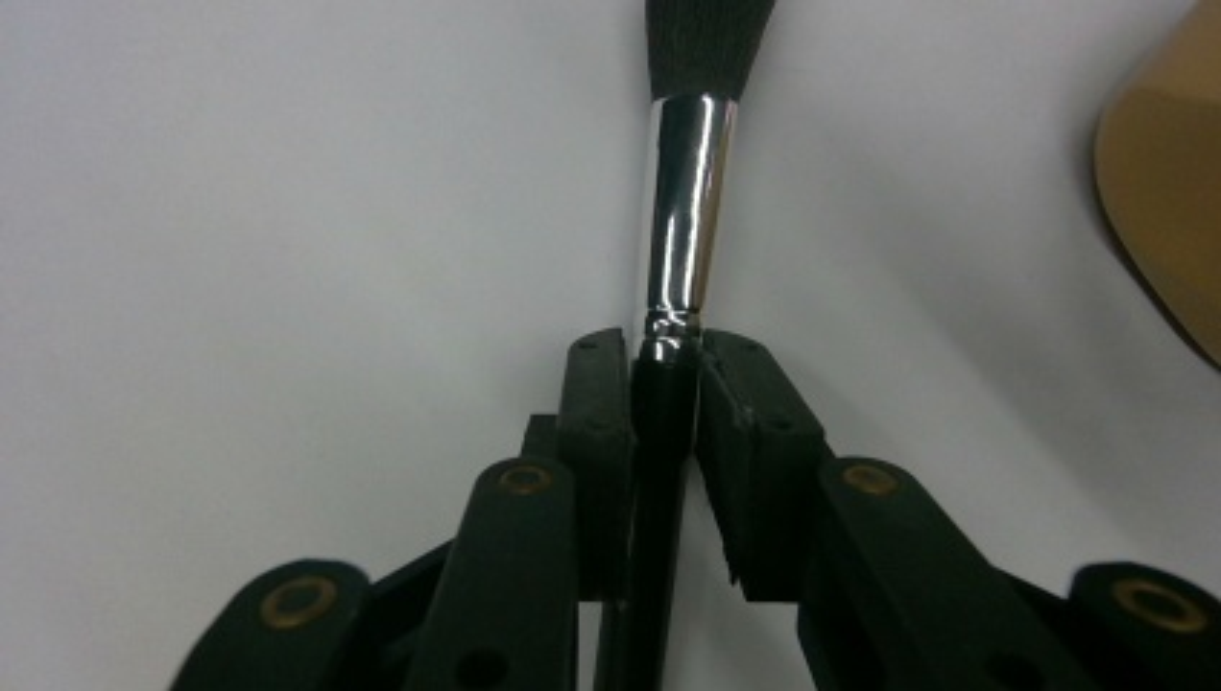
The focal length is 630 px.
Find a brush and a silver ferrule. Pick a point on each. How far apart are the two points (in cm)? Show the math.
Brush: at (706, 33), depth: about 8.7 cm
Silver ferrule: at (692, 119), depth: about 8.8 cm
Offset in the image plane: about 1.2 cm
Depth offset = 8.8 - 8.7 = 0.1 cm
Straight-line distance = sqrt(offset in the image plane^2 + depth offset^2) = sqrt(1.2^2 + 0.1^2) = 1.2 cm
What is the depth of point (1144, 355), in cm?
11.6
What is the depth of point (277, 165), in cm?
11.6
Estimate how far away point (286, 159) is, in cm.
11.6
